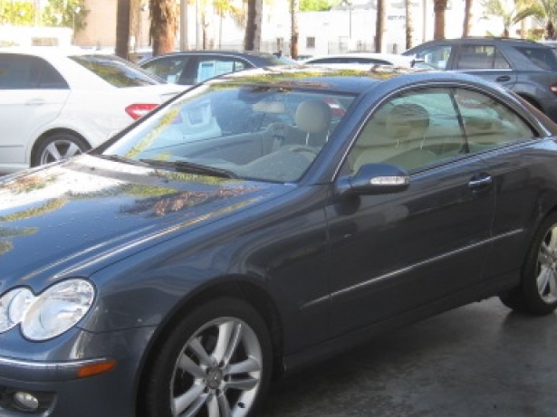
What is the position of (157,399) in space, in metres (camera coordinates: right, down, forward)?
(-0.46, 0.72, 3.48)

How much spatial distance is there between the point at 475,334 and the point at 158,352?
255 centimetres

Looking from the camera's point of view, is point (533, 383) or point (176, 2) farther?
point (176, 2)

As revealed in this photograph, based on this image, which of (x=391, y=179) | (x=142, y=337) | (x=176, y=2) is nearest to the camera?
(x=142, y=337)

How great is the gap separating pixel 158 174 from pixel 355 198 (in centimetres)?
99

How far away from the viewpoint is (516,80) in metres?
15.6

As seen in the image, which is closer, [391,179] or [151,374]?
[151,374]

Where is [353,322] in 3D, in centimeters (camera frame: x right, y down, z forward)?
(35, 53, 430)

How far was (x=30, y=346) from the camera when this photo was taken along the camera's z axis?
3285mm

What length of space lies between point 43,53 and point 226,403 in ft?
22.5

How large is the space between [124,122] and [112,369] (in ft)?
19.9

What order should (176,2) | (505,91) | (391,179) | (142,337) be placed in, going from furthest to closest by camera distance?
(176,2)
(505,91)
(391,179)
(142,337)

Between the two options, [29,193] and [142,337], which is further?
[29,193]

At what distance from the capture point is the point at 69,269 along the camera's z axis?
3404mm

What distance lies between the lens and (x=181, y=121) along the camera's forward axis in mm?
5133

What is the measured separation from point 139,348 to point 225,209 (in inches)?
30.3

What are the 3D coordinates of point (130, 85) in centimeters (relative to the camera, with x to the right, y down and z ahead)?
(-153, -128, 949)

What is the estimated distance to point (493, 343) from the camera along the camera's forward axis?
5.29 metres

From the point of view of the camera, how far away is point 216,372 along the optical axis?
3716 mm

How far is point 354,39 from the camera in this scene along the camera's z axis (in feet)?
212

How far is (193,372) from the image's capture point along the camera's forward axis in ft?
11.9

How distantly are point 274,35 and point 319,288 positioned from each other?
6712 cm

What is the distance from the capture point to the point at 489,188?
16.5 ft
